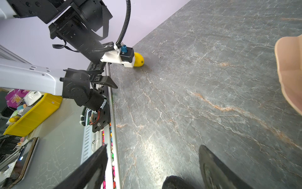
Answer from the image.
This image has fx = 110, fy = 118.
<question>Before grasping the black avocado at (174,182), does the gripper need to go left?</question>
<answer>no</answer>
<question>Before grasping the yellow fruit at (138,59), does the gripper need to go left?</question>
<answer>yes</answer>
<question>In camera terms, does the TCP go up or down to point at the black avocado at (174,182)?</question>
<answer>down</answer>
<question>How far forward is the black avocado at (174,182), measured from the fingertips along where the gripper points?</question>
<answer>about 2.2 centimeters</answer>
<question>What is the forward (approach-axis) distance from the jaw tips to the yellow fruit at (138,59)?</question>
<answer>about 34.9 centimeters</answer>
